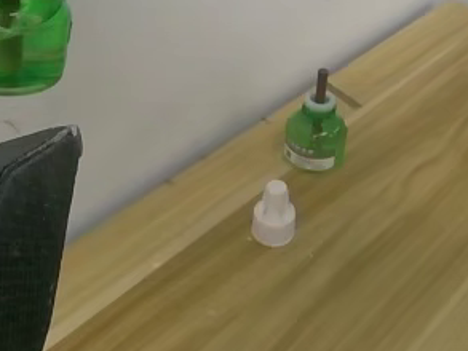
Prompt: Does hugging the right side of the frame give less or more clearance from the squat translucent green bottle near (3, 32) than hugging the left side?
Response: more

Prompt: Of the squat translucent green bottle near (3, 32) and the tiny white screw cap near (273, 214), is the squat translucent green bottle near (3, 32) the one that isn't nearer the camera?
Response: no

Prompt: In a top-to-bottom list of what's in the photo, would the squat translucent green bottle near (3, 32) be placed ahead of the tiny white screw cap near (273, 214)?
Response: yes

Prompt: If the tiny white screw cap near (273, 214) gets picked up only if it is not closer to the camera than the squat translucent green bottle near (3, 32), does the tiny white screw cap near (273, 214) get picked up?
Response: yes

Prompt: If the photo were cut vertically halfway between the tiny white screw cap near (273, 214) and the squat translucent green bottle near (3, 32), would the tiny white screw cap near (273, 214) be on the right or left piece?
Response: right

